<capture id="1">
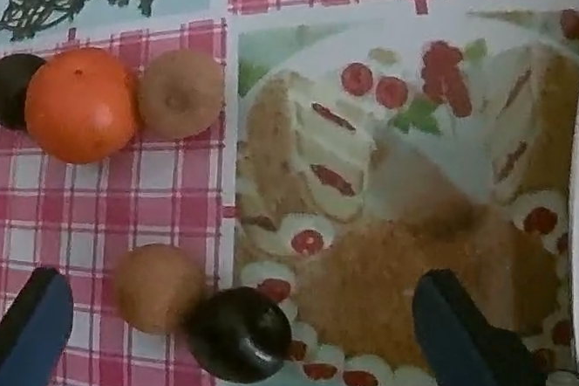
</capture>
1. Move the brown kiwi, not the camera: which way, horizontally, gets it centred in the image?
right
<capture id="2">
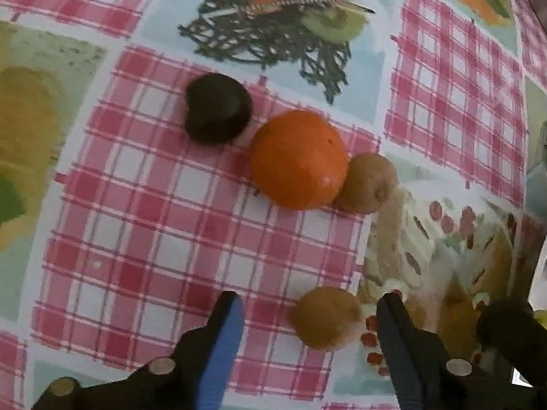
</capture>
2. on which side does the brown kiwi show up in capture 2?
right
